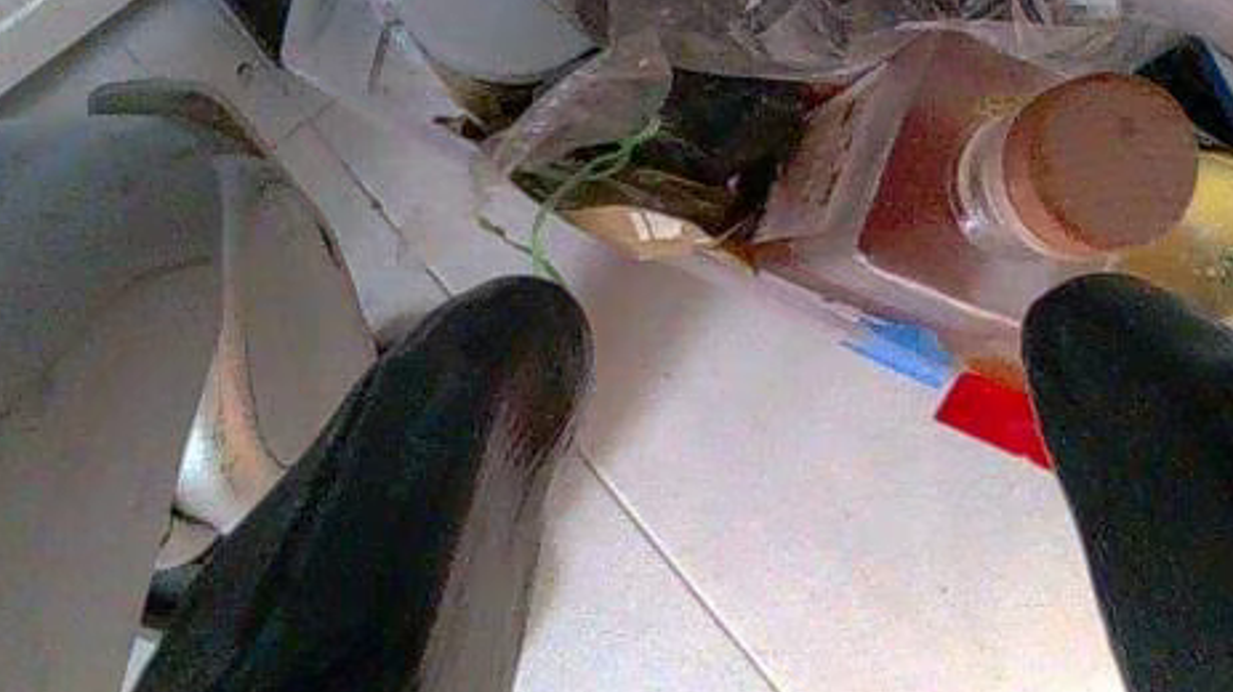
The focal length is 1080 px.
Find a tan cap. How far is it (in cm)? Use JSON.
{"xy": [1101, 155], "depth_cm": 18.9}
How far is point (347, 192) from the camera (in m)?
0.62
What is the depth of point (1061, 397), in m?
0.10
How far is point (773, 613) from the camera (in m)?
0.62
